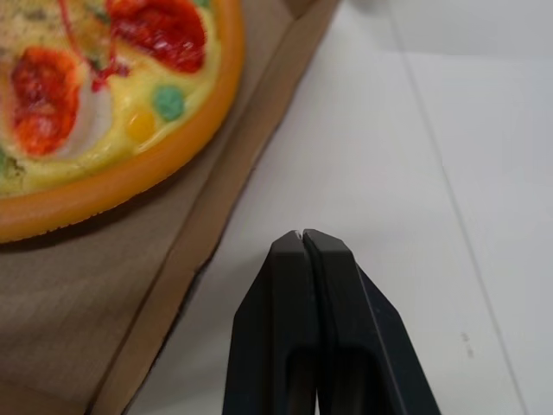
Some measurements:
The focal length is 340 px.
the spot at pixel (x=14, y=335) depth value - 4 in.
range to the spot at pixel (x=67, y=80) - 4 in.
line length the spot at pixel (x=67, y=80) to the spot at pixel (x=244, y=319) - 4 in.
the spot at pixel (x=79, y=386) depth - 4 in.
